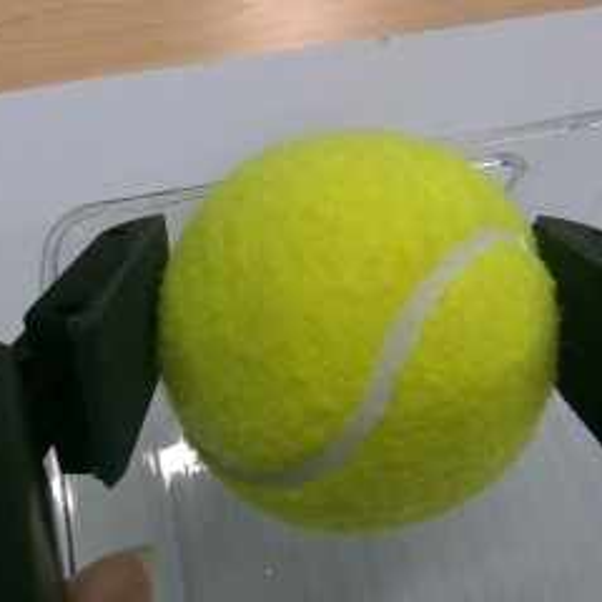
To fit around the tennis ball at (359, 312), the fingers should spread 6.6cm.
